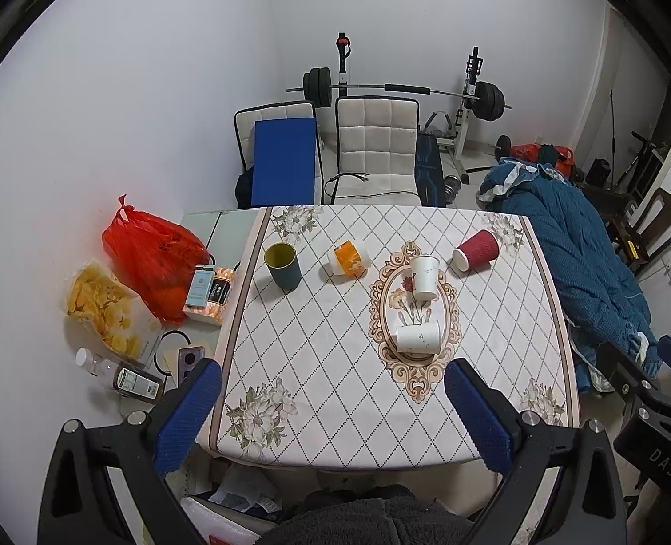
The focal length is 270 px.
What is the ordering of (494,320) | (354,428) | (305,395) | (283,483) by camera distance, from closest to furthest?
(354,428)
(305,395)
(494,320)
(283,483)

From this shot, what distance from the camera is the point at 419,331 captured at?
511 mm

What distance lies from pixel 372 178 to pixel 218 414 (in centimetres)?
125.2

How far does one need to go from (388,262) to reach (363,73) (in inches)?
73.28

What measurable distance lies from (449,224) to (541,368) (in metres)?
0.478

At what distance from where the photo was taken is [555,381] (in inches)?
18.24

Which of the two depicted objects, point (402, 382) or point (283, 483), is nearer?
point (402, 382)

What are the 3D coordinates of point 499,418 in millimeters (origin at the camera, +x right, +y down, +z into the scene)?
(57, 49, 71)

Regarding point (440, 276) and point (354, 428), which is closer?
point (354, 428)

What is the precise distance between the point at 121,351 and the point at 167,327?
159 mm

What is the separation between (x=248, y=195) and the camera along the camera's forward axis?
4.162 ft

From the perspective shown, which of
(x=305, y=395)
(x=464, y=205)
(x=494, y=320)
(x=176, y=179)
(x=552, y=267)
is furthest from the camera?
(x=464, y=205)

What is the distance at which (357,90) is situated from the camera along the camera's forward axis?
1768 millimetres

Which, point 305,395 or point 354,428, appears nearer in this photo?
point 354,428

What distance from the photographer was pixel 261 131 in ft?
3.707

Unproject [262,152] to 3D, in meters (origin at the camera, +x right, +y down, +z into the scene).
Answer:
(-0.339, -0.561, 1.155)

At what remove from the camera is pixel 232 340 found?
58.6 cm

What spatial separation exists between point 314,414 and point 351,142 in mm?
1208

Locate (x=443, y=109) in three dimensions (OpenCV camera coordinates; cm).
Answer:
(94.1, -141.9, 192.3)

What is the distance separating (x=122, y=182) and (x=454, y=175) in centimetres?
220.7

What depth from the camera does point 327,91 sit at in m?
1.613

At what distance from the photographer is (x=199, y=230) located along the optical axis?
0.800 metres

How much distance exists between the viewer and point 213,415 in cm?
48.4
